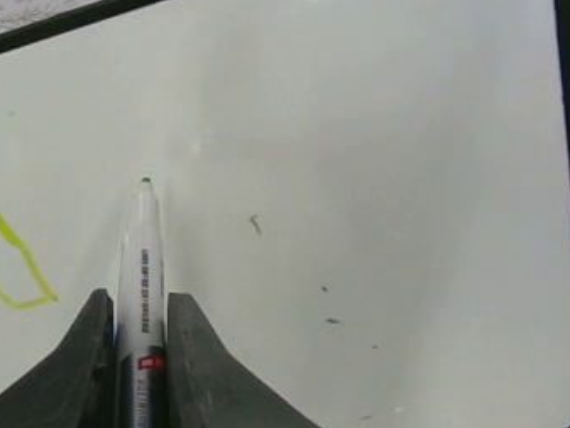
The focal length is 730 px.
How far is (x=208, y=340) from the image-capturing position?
116 mm

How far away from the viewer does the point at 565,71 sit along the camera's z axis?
0.827ft

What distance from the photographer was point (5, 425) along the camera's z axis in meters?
0.077

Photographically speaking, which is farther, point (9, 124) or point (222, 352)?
point (9, 124)

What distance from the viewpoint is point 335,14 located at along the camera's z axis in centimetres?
23.3

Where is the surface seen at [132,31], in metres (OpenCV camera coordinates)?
(-0.047, -0.057, 0.223)

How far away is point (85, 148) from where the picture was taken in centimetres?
23.4

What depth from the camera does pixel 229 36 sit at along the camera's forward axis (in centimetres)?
23.0

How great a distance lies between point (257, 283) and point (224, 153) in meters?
0.051

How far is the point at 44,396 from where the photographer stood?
0.087 metres

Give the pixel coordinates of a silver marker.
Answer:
[139,366]

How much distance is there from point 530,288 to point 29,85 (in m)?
0.194

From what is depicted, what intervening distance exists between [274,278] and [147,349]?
144 millimetres

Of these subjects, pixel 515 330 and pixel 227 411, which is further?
pixel 515 330

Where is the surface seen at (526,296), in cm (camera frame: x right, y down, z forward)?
(8.7, 3.1, 29.0)

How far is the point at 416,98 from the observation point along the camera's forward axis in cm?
24.9

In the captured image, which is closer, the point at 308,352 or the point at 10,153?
the point at 10,153

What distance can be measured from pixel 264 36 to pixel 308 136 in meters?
0.037
